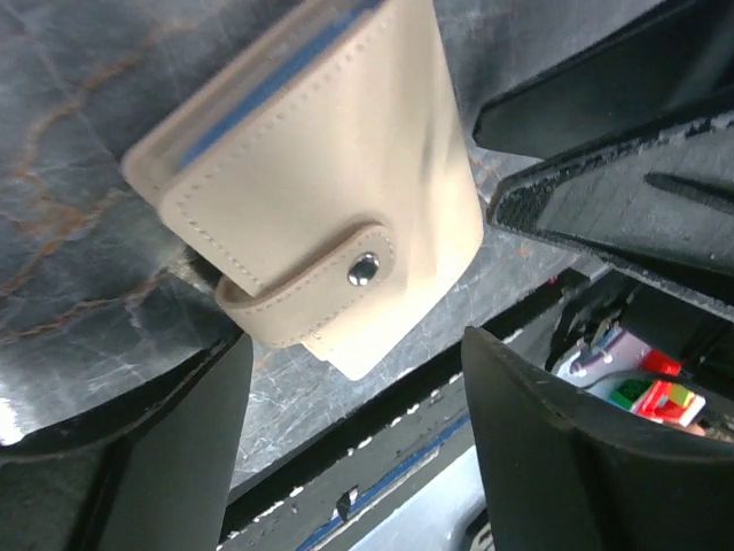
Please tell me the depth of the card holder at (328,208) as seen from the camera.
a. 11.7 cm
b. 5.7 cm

a. 11.7 cm

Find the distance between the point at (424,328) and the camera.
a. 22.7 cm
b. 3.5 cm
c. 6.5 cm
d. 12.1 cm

a. 22.7 cm

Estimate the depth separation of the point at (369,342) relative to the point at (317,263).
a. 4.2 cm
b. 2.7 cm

a. 4.2 cm

